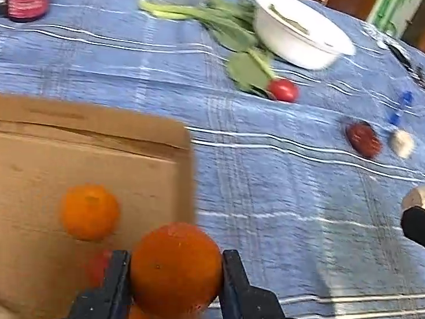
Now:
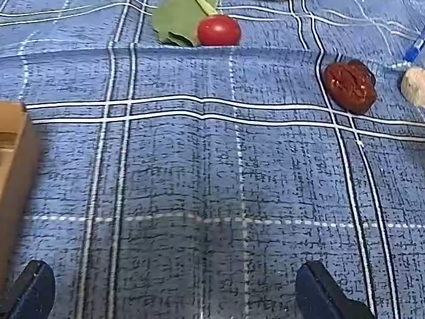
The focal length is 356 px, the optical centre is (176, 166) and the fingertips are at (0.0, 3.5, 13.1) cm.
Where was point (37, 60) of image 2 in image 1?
[147, 85]
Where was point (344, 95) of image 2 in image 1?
[363, 146]
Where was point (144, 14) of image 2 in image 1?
[220, 64]
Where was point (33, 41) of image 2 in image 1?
[138, 68]
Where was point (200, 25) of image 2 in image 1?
[271, 83]
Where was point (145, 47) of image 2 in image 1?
[233, 92]
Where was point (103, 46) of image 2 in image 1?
[202, 85]
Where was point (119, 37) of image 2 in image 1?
[209, 80]
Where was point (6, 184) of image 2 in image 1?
[177, 186]
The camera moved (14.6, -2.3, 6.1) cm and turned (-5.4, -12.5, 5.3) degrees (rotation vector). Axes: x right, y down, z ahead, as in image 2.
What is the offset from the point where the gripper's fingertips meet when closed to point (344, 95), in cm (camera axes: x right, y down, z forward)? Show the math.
Same point in image 1: (363, 146)
Lens distortion: too large to triangulate
Estimated depth ≈ 22.5 cm
Right of the camera ≈ 11.7 cm
Down from the camera ≈ -5.0 cm
From the fingertips = (right, down, depth) - fingertips = (11.7, -5.0, 22.5) - (0.0, 3.5, 13.1) = (11.7, -8.5, 9.4) cm
Is that point where the fingertips would close? no
